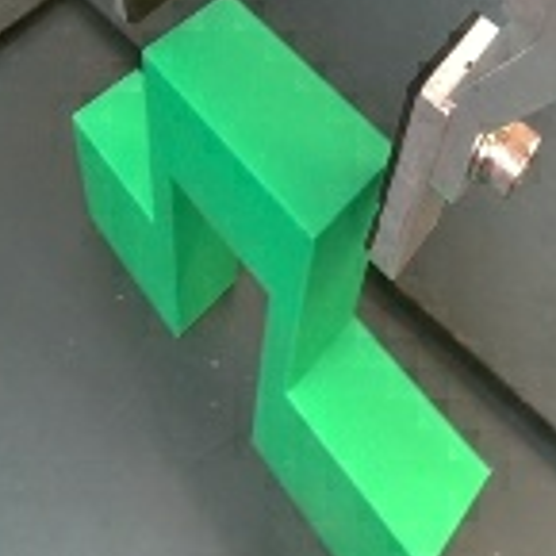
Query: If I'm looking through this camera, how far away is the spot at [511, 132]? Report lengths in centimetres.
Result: about 11.7 centimetres
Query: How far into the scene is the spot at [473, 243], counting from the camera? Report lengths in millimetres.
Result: about 228 millimetres
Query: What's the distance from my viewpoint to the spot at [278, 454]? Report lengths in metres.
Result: about 0.202 metres
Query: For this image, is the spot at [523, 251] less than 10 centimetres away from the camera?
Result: no
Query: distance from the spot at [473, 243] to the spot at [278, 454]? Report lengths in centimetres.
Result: about 9.3 centimetres
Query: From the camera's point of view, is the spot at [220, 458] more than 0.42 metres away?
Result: no
